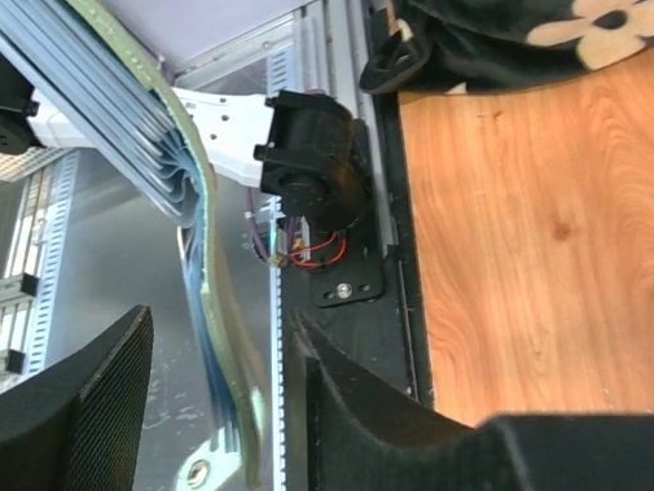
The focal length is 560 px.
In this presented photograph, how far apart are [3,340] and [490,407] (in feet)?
2.090

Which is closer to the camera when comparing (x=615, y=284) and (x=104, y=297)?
(x=615, y=284)

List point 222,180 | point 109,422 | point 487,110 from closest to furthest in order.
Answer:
1. point 109,422
2. point 487,110
3. point 222,180

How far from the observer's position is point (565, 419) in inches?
1.47

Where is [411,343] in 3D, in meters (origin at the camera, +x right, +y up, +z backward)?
(0.069, -0.084, -0.489)

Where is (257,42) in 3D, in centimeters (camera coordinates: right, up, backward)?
(-9.3, 26.7, -72.6)

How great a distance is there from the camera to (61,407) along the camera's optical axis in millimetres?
76

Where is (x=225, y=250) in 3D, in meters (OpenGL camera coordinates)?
(-0.114, -0.006, -0.613)

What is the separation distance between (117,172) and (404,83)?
1.354ft

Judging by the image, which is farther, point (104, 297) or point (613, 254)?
point (104, 297)

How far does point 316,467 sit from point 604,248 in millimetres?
432

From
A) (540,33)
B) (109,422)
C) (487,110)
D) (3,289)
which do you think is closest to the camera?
(109,422)

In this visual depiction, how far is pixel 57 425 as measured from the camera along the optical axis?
7.1cm

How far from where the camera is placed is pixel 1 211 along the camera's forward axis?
2.322 m

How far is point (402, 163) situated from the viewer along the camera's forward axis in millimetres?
568

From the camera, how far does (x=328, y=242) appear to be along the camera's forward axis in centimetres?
54.8

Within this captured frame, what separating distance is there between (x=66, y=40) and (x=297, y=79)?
0.550m

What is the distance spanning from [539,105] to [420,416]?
0.500 m

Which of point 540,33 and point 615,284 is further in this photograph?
point 540,33

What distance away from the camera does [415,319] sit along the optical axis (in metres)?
0.496

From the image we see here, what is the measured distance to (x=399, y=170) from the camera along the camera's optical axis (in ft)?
1.857

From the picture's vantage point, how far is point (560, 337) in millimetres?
443

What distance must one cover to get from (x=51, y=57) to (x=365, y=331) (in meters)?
0.403
